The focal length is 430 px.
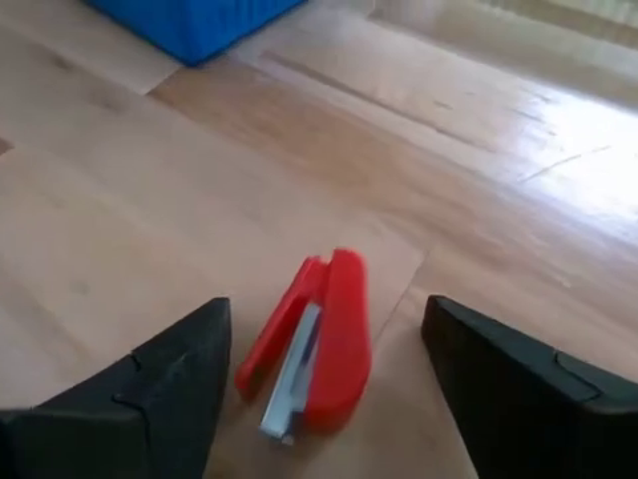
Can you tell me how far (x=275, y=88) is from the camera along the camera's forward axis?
0.159 m

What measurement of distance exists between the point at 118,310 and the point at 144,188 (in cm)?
4.1

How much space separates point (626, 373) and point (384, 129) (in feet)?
0.317

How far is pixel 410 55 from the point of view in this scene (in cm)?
17.6

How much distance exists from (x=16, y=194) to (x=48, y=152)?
0.73 inches

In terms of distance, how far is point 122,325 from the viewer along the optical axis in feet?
0.341

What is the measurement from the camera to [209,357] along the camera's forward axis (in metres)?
0.084

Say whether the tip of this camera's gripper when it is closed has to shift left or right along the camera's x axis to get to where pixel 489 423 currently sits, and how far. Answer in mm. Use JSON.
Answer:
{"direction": "right", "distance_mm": 28}

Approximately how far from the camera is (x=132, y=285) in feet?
0.361

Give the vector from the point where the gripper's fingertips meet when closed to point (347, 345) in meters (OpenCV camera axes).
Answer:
(0.003, 0.004, -0.017)

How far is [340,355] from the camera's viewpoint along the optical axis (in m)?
0.092

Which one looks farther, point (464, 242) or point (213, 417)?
point (464, 242)

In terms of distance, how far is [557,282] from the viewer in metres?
0.119

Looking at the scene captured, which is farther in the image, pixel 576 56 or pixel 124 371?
pixel 576 56

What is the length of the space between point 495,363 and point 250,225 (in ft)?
0.241

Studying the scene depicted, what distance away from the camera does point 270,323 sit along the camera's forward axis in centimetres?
9.9

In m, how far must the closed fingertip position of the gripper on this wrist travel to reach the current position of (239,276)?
0.027

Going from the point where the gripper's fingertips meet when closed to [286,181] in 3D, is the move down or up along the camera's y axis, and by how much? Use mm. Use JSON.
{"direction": "up", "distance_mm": 37}

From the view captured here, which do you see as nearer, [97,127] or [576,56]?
[97,127]

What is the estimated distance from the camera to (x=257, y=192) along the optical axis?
0.429 feet

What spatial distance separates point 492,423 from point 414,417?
2.2 centimetres

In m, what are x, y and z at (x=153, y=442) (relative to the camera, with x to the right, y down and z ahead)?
(-0.024, 0.029, 0.059)

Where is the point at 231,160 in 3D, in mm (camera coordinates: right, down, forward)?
(-28, -26, 137)

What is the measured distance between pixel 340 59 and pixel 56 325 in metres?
0.138

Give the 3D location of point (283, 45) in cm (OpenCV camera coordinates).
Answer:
(-1.5, -7.9, 17.5)

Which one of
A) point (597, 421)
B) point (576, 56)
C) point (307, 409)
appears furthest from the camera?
point (576, 56)

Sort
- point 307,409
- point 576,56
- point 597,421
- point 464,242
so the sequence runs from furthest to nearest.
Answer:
1. point 576,56
2. point 464,242
3. point 307,409
4. point 597,421
